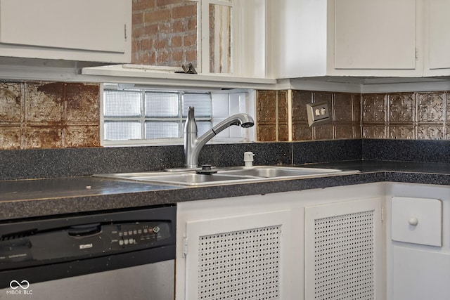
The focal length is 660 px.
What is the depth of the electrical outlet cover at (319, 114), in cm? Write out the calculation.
Opposite edges: (306, 114), (330, 114)
Actual size: about 12.2 cm
Apparent size = 330 - 306 = 24 px
Depth = focal length * actual size / apparent size = 660 * 12.2 / 24 = 335.5 cm
